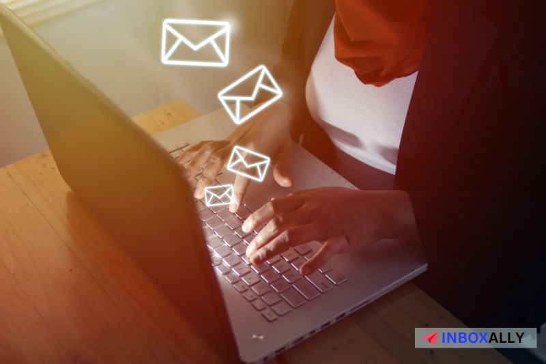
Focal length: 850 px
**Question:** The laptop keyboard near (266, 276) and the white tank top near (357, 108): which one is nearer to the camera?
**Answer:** laptop keyboard

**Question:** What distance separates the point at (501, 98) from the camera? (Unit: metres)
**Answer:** 1.081

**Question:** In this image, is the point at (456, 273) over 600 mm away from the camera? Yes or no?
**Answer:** yes

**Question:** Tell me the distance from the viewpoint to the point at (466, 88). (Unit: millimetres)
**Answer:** 1123

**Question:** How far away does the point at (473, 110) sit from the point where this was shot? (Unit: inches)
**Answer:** 44.1

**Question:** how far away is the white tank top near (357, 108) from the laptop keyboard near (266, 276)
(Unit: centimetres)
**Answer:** 36.6

